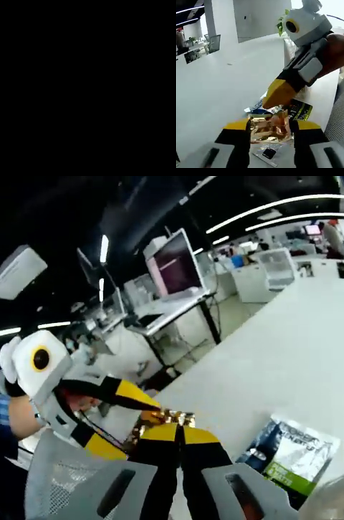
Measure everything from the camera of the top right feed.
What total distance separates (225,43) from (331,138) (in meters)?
3.188

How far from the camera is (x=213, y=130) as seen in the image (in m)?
0.244

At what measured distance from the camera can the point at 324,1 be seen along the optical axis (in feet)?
4.672

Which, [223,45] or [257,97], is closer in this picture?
[257,97]

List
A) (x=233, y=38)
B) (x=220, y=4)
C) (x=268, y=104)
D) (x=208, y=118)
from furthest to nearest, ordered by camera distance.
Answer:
(x=233, y=38) > (x=220, y=4) > (x=208, y=118) > (x=268, y=104)

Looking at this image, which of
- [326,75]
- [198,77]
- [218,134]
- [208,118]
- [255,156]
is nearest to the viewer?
[255,156]

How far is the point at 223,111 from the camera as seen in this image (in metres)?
0.306

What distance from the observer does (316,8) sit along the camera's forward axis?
0.366 ft

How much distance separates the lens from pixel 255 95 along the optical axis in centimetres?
35.1

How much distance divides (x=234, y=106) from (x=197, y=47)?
102.90 inches

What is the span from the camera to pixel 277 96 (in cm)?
13.3

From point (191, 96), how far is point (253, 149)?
0.356 metres

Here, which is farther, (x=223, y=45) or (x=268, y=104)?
(x=223, y=45)

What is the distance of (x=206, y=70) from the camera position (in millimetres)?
625

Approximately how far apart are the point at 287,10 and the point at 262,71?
1.055 metres

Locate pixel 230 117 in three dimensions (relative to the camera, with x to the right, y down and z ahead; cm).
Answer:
(-8.8, 9.8, 28.3)

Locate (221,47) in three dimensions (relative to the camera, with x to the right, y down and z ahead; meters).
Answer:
(-1.152, -1.044, 2.744)

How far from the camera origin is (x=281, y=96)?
0.132 m

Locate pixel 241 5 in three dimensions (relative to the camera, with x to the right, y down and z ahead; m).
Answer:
(-0.735, -2.821, 2.972)

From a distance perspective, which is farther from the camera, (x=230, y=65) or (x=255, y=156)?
(x=230, y=65)

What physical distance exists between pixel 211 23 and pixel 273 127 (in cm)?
325.0

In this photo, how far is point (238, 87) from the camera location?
40.5 cm

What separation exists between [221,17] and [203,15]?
3.161 meters
